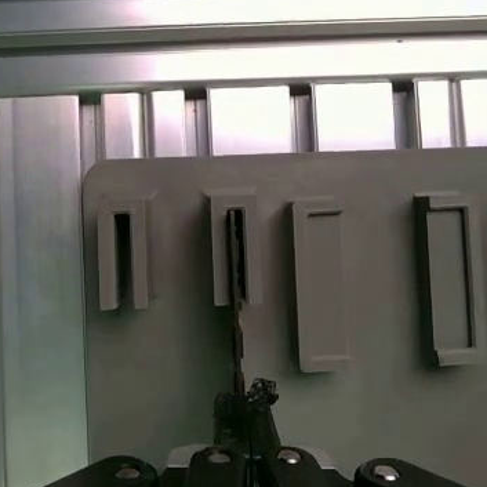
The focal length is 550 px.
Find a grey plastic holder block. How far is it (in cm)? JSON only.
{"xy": [447, 222], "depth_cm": 19.0}
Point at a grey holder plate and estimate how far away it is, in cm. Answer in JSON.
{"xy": [411, 329], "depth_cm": 19.7}
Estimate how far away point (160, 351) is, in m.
0.196
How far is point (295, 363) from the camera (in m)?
0.196
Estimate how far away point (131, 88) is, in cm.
20.5
